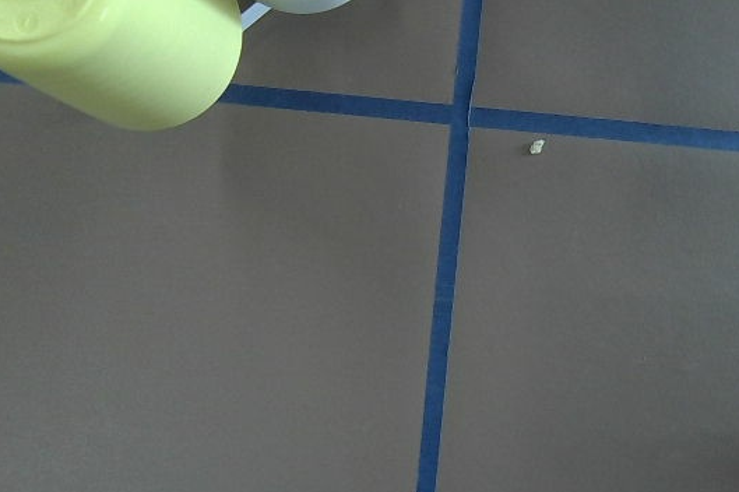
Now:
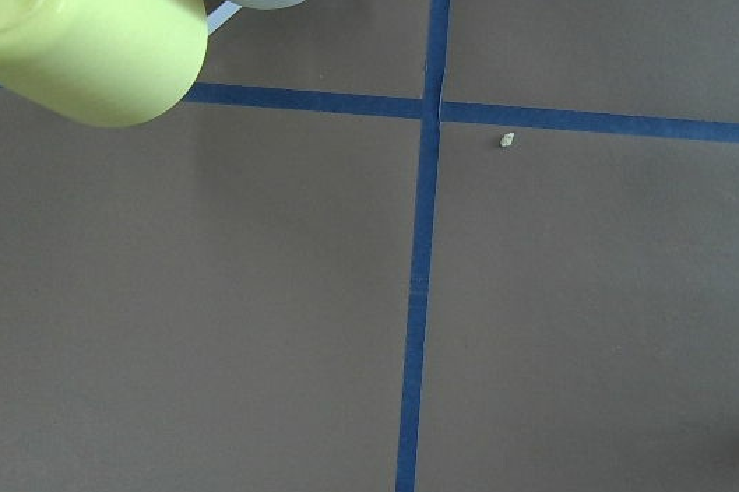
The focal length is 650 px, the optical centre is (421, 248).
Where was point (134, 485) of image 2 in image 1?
[155, 486]
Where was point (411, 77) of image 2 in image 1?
[441, 82]
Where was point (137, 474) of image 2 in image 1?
[158, 475]
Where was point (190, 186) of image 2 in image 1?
[216, 188]
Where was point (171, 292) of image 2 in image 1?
[195, 294]
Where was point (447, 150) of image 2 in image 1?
[476, 156]
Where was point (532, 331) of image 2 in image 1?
[557, 341]
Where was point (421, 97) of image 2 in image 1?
[450, 102]
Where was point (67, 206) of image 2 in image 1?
[93, 205]
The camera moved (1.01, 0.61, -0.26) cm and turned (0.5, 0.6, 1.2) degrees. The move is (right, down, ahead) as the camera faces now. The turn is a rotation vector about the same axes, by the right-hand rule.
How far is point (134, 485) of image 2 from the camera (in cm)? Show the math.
Same point in image 1: (155, 486)
Lens distortion: small
Corrected for the turn = (155, 486) rotated by (-0.5, -0.6, -1.2) degrees = (151, 499)
Disparity in x = 151 - 134 = 17 px
Pixels from centre = 151 - 421 = -270 px
Depth = (focal length * move right - pixels from centre * move ahead) / disparity = (650 * 1.01 - (-270) * (-0.26)) / 17 = (656.5 - 70.2) / 17 = 586.3 / 17 = 34.5 cm
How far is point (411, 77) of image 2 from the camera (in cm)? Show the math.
Same point in image 1: (441, 82)
Lens distortion: small
Corrected for the turn = (441, 82) rotated by (-0.5, -0.6, -1.2) degrees = (431, 88)
Disparity in x = 431 - 411 = 20 px
Pixels from centre = 431 - 421 = 10 px
Depth = (focal length * move right - pixels from centre * move ahead) / disparity = (650 * 1.01 - 10 * (-0.26)) / 20 = (656.5 - (-2.6)) / 20 = 659.1 / 20 = 33.0 cm
